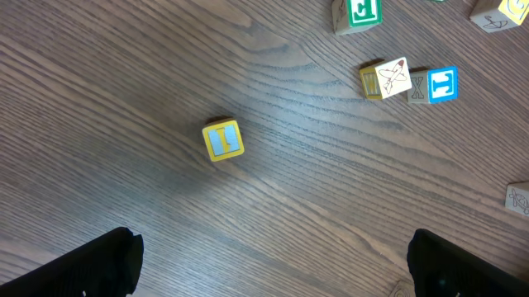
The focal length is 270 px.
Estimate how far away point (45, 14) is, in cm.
21.6
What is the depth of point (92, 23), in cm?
22.2
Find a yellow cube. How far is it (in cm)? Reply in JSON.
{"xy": [221, 132], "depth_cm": 22.4}
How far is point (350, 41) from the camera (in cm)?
25.7
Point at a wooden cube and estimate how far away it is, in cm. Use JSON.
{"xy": [357, 13], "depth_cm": 22.3}
